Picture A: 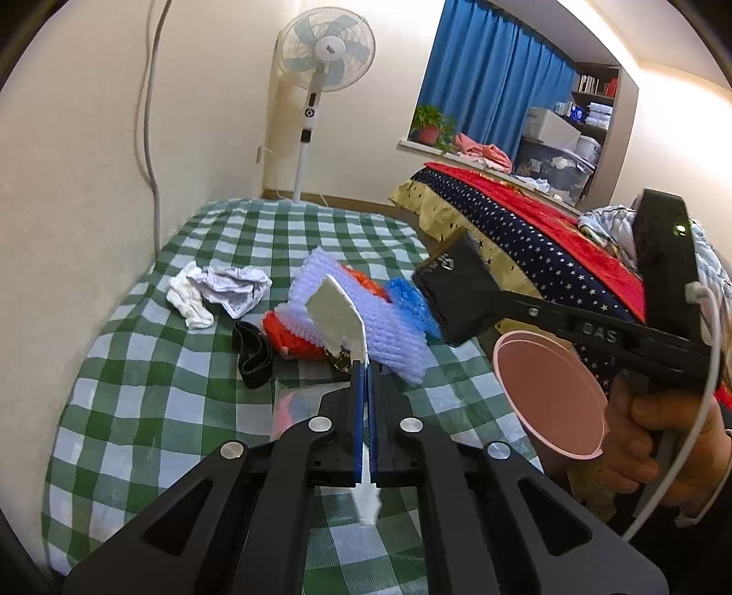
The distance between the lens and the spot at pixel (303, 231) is 0.5 m.
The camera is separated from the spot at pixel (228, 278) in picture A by 0.3 m.
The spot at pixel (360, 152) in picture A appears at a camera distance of 1.5 m.
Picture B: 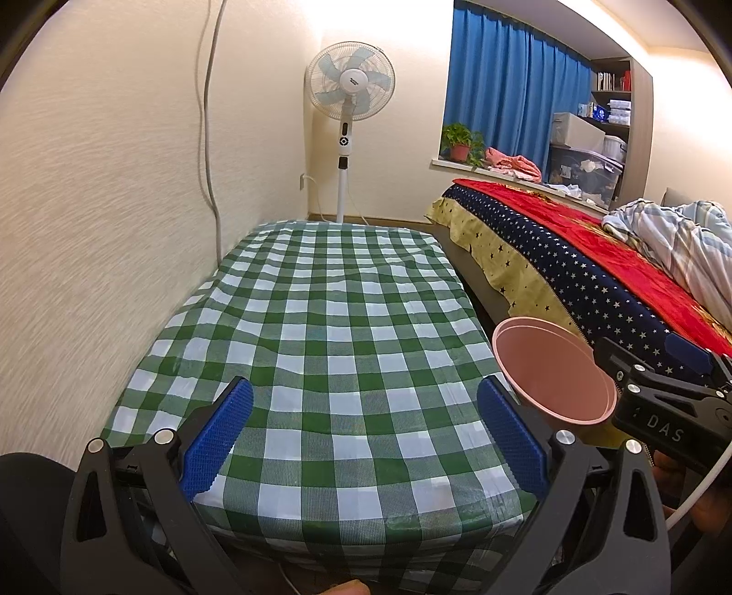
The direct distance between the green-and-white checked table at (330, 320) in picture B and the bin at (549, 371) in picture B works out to 0.4 m.
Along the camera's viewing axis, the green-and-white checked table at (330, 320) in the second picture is 0.4 m out.
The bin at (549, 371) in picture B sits 0.5 m from the camera.
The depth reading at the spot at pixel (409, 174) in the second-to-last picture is 1.6 m.
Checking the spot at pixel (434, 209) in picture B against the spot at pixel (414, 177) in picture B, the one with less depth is the spot at pixel (434, 209) in picture B.
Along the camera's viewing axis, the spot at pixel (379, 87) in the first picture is 1.2 m out.
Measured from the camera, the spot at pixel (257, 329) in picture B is 0.4 m away.
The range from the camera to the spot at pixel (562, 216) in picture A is 1.0 m.
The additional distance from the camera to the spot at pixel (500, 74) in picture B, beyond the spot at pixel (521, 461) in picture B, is 1.6 m.
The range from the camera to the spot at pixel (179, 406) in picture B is 0.2 m.
